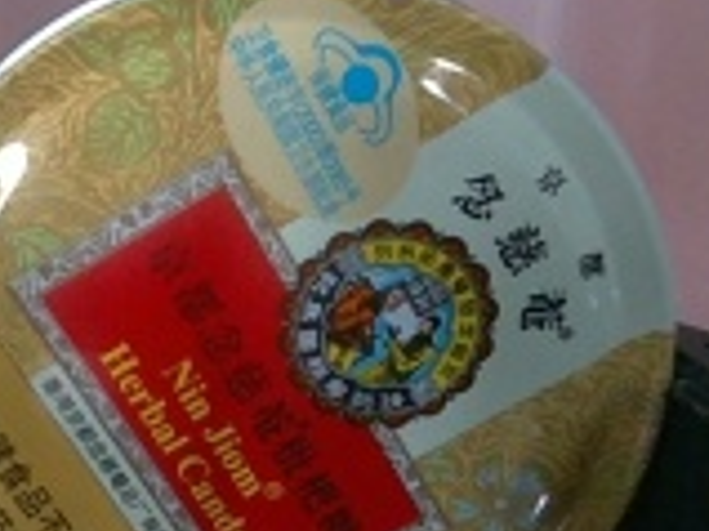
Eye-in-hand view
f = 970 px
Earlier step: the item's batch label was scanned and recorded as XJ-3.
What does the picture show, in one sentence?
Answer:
It is a slightly blurry close-up of a round, gold-patterned Nin Jiom herbal candy tin against a pinkish background.
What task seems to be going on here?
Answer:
The camera seems to be viewing a candy tin up close, perhaps to inspect it or pick it up.
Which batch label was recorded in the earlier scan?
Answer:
XJ-3
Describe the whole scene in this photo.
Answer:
A round, shiny gold tin with a leafy pattern fills most of the view, tilted at an angle. It has a red label reading Nin Jiom Herbal Cand, cut off at the edge, along with a round illustrated emblem, a pale oval with blue printing and Chinese characters. Behind it is a plain pinkish surface, with something dark at the right edge.
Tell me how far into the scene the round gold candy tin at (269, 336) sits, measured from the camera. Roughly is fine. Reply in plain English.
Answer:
Maybe 77 mm.
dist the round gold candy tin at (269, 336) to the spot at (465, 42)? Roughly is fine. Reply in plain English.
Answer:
26 mm
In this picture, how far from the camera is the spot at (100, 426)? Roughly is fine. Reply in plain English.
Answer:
Around 76 mm.
